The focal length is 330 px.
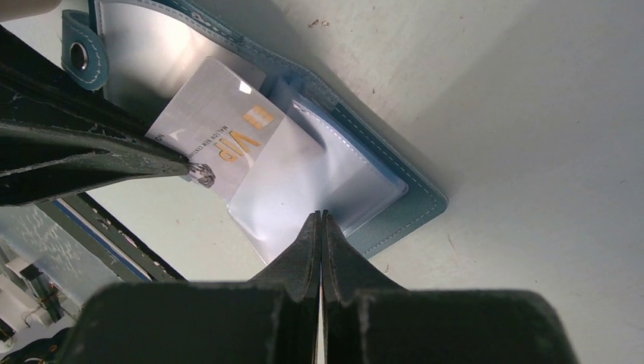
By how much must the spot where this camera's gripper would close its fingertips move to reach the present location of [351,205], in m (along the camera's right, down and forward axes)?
(0.013, -0.007, -0.014)

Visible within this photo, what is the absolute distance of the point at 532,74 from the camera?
9.3 centimetres

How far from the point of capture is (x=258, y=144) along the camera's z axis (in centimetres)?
13.7

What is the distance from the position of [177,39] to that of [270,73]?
0.036m

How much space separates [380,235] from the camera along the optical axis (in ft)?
0.482

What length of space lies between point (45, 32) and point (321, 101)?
7.49 inches

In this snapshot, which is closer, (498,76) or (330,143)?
(498,76)

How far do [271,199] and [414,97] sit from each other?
0.080 meters

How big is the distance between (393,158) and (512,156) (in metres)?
0.040

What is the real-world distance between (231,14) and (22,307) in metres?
1.101

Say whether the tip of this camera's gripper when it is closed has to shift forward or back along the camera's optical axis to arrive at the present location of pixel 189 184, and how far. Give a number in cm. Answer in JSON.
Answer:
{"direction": "forward", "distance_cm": 6.5}

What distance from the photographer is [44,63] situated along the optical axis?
0.122 metres

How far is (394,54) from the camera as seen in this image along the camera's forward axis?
0.107 meters

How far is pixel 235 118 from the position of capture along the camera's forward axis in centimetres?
12.9

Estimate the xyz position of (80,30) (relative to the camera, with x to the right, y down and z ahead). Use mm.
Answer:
(-88, -55, 116)

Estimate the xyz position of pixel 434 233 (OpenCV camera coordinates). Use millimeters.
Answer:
(47, 22, 141)

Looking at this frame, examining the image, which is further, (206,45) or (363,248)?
(363,248)

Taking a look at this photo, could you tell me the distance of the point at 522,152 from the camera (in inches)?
4.16

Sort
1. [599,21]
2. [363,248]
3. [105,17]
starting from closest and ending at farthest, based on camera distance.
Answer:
[599,21]
[105,17]
[363,248]

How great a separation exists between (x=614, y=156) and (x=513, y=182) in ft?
0.090

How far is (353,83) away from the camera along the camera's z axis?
0.120 meters

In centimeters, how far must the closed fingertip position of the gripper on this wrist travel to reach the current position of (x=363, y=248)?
2.6

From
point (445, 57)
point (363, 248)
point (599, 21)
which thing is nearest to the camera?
point (599, 21)

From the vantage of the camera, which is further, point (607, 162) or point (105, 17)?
point (105, 17)

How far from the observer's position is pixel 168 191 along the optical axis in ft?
0.767

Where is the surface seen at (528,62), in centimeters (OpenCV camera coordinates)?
(5.7, -3.4, 9.1)

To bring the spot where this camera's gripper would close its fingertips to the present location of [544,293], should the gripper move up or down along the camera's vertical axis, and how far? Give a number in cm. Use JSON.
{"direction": "down", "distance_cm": 2.9}
